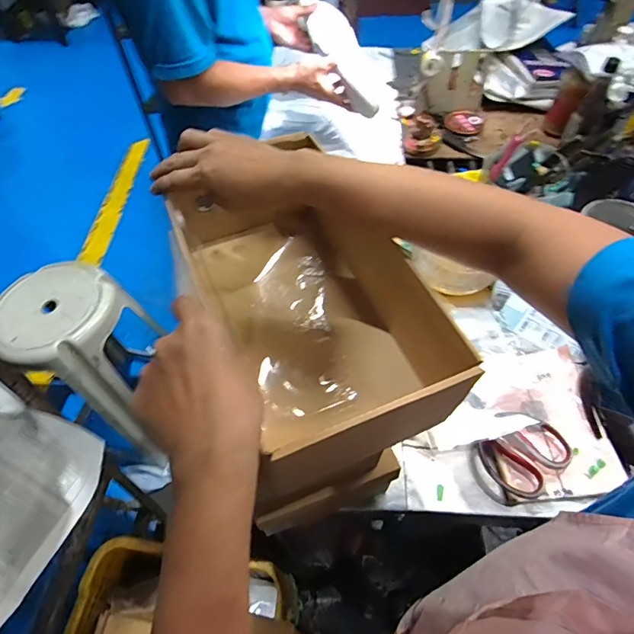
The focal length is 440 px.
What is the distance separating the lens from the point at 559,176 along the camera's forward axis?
74.0cm

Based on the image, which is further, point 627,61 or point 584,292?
point 627,61

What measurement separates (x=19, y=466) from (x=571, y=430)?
0.751 metres

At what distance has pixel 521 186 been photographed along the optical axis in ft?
2.505

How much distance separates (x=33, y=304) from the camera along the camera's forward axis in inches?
40.19

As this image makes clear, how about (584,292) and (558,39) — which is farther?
(558,39)

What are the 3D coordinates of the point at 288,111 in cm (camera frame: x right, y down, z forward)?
(-7.3, -52.6, 112.6)

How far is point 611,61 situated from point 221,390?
101.6cm

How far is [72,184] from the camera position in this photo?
2239mm

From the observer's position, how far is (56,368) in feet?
3.117

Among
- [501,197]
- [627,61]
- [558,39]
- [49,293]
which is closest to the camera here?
[501,197]

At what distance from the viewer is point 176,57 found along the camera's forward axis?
28.35 inches

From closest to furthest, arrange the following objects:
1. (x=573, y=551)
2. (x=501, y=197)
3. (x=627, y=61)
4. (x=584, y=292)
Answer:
1. (x=573, y=551)
2. (x=584, y=292)
3. (x=501, y=197)
4. (x=627, y=61)

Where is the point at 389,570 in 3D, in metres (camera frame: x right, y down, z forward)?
(0.192, 0.669, 1.162)

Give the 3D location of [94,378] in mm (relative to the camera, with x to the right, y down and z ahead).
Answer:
(-514, 141, 1014)

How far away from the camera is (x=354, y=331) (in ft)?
1.508

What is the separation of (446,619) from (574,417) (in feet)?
1.437

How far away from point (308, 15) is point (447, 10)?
307 mm

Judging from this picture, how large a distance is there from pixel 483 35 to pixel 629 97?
0.408 metres

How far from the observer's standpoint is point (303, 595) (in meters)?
1.131

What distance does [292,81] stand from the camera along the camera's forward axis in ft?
2.829

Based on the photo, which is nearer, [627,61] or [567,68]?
[627,61]

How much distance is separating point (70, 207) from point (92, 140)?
49.5 centimetres
